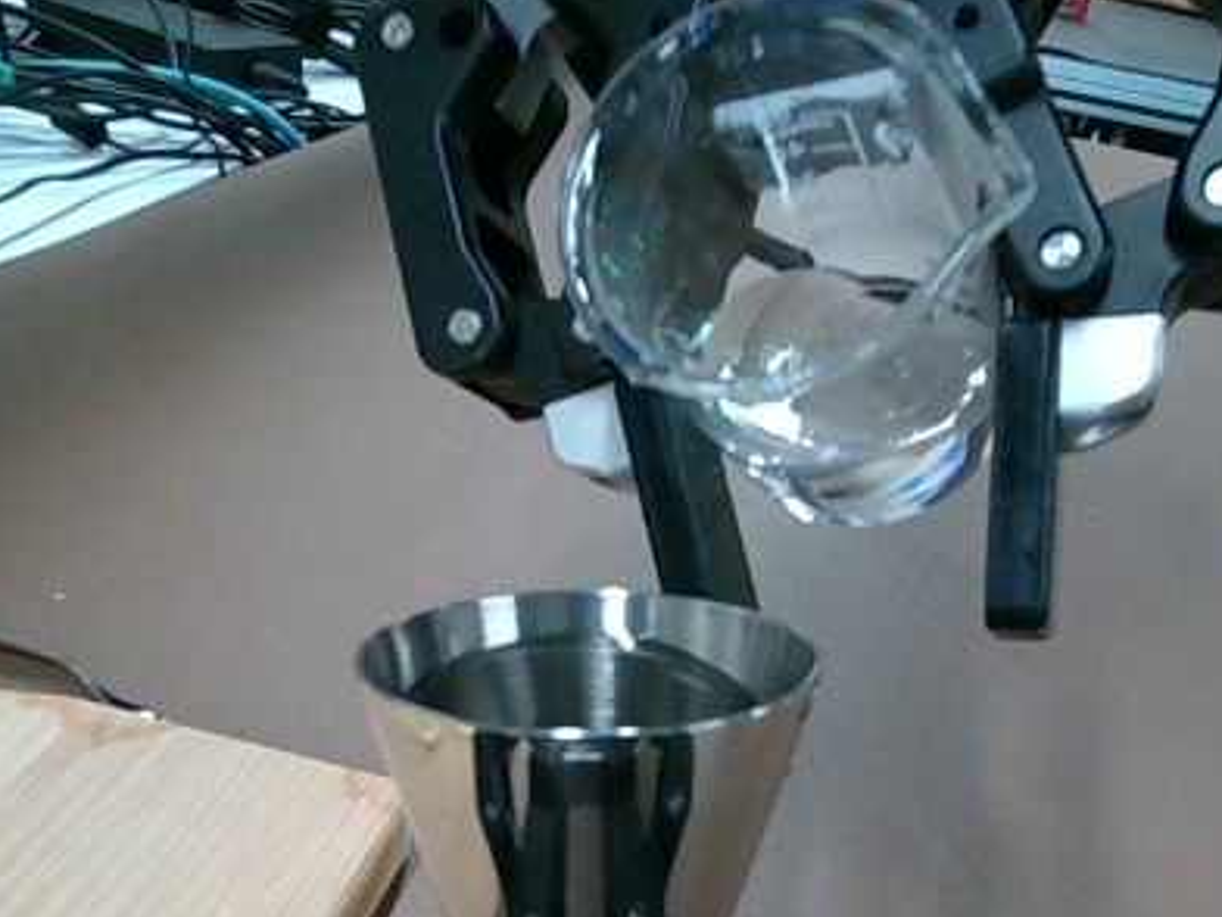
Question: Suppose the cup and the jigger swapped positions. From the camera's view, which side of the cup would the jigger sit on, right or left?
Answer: Right.

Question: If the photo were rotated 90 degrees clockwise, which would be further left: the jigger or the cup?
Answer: The jigger.

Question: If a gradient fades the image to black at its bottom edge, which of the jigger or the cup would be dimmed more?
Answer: The jigger.

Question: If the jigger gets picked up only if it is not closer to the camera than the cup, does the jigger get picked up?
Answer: No.

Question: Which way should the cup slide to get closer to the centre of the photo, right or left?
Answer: Left.

